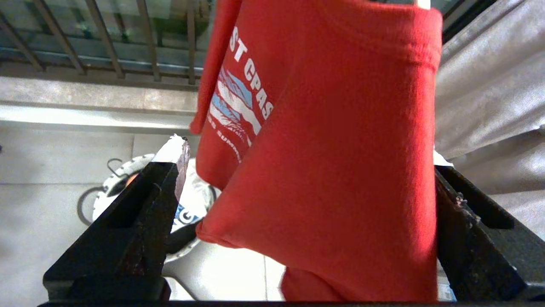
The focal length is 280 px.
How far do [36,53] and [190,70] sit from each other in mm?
522

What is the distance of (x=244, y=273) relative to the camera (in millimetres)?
1139

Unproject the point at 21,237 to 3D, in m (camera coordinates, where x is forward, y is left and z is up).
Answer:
(1.101, 0.995, -0.329)

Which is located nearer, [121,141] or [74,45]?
[74,45]

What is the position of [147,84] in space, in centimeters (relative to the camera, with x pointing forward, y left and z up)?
(102.1, 45.9, 25.9)

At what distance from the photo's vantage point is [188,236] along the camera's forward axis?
2.934ft

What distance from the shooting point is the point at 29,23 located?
82.9 cm

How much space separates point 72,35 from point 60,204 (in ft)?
2.32

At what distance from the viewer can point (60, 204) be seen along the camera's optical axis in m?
1.17

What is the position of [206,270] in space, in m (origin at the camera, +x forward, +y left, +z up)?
(1.100, 0.258, -0.460)

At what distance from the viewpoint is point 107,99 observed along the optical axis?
102.1cm

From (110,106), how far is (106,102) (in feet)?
0.08

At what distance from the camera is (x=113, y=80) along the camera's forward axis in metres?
1.02

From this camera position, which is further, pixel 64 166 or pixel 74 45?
pixel 64 166

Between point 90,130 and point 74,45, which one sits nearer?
point 74,45

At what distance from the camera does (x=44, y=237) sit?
3.659 feet

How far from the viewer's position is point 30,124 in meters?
1.20

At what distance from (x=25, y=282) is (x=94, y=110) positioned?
27.46 inches

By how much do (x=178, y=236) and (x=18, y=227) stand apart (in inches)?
29.61

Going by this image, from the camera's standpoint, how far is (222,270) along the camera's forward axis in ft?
3.68

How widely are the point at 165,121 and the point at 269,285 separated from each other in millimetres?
796
